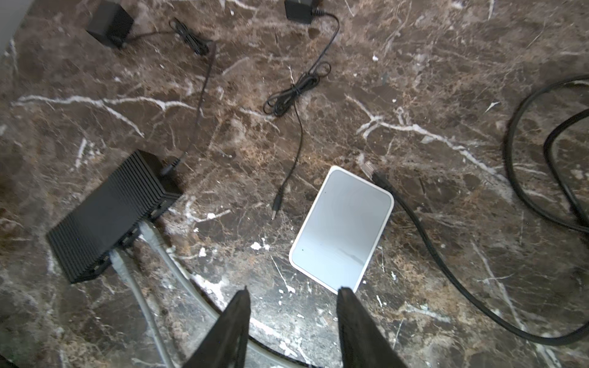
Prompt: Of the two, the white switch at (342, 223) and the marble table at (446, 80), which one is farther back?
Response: marble table

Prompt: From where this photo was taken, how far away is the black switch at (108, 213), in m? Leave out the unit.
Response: 0.229

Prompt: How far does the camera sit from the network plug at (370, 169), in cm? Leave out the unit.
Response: 22.9

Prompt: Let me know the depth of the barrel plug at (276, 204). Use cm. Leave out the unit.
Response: 23.3

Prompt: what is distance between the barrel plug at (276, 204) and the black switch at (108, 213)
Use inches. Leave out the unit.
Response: 7.4

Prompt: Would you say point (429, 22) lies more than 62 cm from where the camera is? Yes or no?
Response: no

